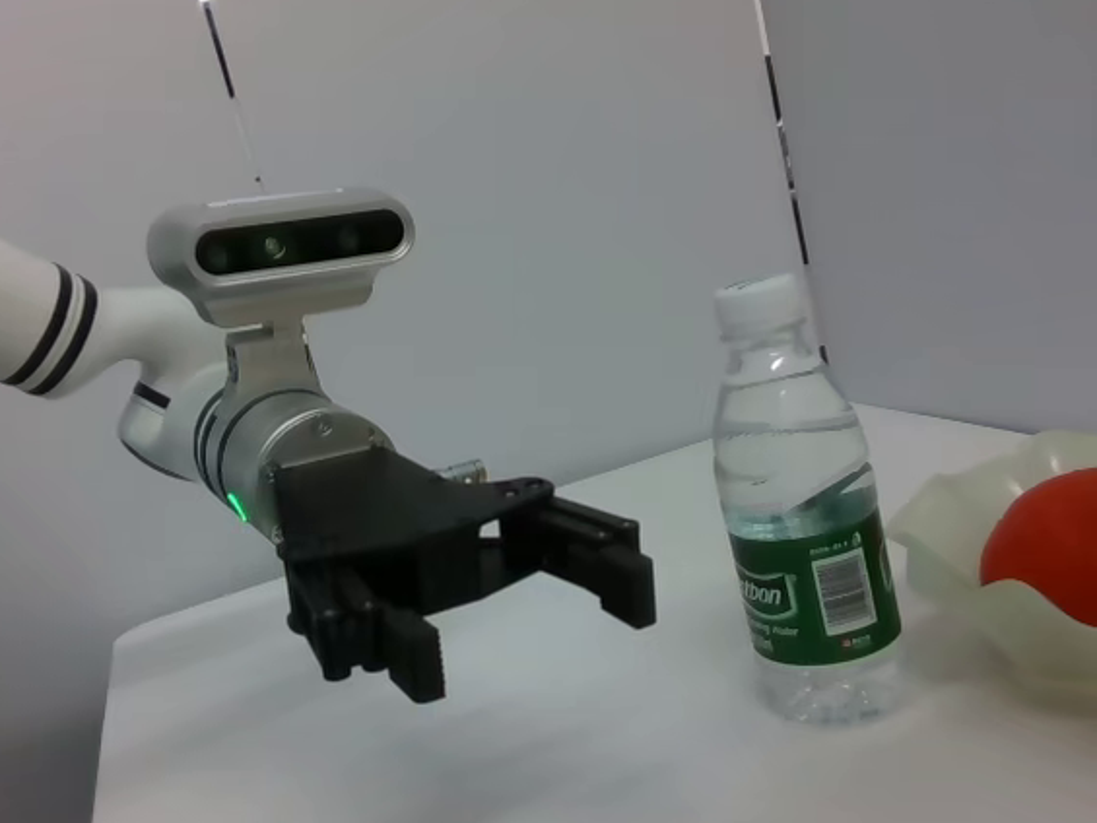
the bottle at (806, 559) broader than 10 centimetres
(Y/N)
N.

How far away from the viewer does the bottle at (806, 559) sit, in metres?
0.452

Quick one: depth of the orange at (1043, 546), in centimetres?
46.6

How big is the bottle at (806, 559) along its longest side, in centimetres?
17.7

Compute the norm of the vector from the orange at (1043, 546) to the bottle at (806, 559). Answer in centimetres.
9.7

